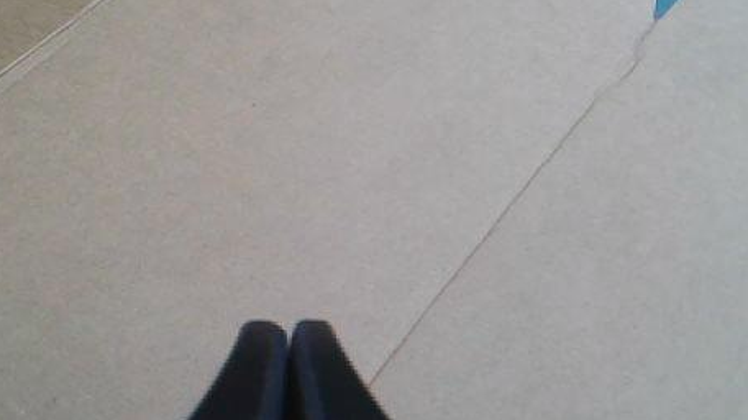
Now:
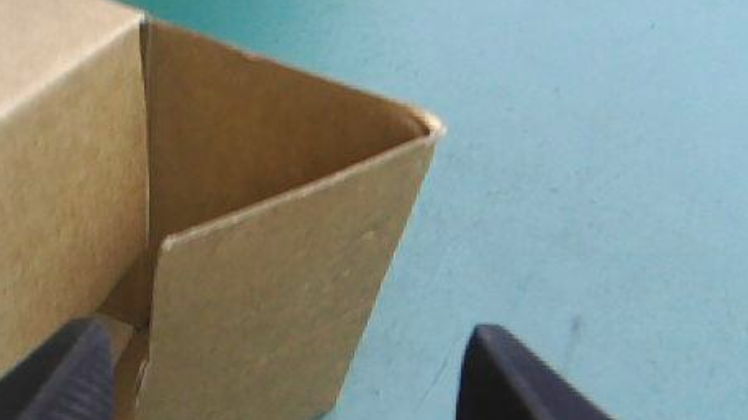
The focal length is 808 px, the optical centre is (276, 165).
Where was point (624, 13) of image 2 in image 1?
out of view
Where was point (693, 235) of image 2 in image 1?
out of view
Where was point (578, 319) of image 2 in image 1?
out of view
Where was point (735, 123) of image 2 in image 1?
out of view
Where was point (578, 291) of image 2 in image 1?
out of view
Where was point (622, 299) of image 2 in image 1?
out of view
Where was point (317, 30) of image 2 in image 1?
out of view
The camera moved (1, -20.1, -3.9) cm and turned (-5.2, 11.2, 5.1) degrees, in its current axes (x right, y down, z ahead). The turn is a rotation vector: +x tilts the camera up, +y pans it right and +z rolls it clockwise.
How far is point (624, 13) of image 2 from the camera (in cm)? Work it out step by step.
In image 1: out of view, so can't triangulate
Estimated depth ~ 52.2 cm
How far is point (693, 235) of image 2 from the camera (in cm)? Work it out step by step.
In image 1: out of view, so can't triangulate
Estimated depth ~ 44.3 cm
